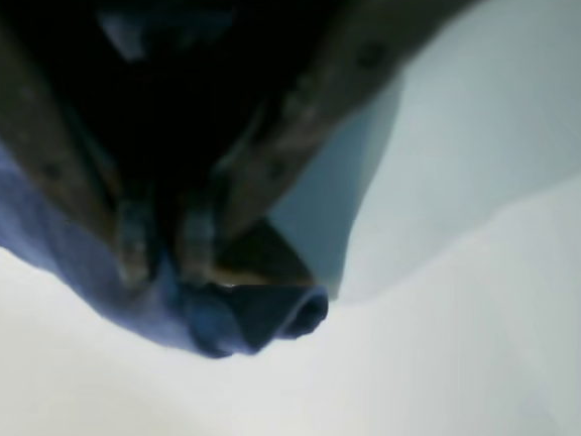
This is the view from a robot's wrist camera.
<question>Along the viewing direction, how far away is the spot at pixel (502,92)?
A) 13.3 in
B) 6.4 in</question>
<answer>B) 6.4 in</answer>
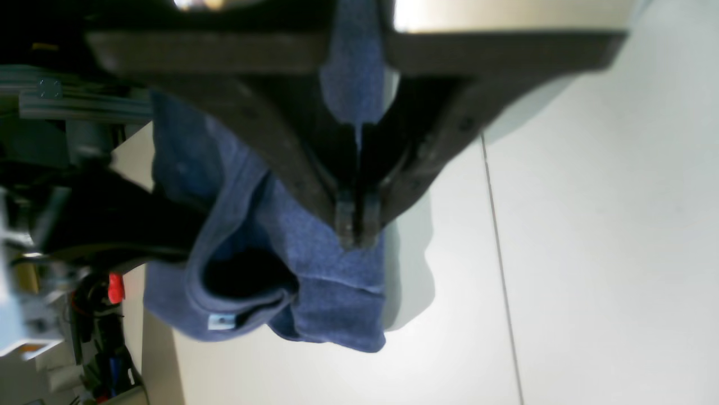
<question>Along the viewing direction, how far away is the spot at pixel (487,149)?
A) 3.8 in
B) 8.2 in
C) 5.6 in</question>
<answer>C) 5.6 in</answer>
